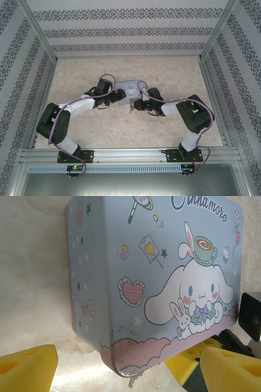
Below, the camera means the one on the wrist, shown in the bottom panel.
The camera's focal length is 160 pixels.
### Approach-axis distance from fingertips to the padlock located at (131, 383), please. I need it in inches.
2.3 in more.

